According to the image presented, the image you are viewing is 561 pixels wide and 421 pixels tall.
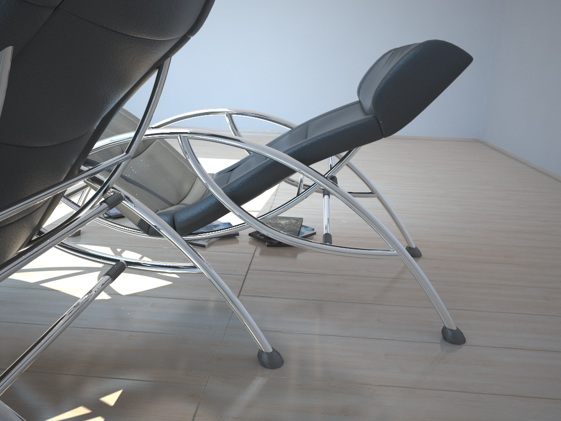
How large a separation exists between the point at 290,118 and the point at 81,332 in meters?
4.99

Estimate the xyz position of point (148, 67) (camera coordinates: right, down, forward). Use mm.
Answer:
(-287, -310, 1057)

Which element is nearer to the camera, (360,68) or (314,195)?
(314,195)

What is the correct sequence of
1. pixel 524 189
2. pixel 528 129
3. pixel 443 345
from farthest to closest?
1. pixel 528 129
2. pixel 524 189
3. pixel 443 345

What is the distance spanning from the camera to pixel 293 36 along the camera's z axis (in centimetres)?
598

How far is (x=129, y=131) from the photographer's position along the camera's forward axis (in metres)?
2.07

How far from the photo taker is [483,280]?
2.10 meters

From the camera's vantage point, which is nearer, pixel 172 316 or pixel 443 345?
pixel 443 345

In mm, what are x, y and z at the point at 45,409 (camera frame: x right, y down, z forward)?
(-606, 513, 1252)

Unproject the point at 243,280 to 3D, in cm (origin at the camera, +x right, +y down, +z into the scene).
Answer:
(-15, 29, 203)

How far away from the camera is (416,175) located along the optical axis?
13.5 feet

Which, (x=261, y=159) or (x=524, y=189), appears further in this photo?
(x=524, y=189)

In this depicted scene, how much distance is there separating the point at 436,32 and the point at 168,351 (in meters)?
5.49

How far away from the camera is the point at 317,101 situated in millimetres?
6183

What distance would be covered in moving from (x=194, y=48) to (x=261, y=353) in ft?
17.7

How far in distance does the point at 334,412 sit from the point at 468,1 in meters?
5.73

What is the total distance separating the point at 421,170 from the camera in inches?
171

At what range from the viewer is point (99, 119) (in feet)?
3.40

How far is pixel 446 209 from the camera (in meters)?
3.16

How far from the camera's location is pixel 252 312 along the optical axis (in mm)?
1771

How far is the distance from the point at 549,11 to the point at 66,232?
4.83 meters

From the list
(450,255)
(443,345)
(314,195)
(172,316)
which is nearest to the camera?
(443,345)

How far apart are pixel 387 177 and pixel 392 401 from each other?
285 cm
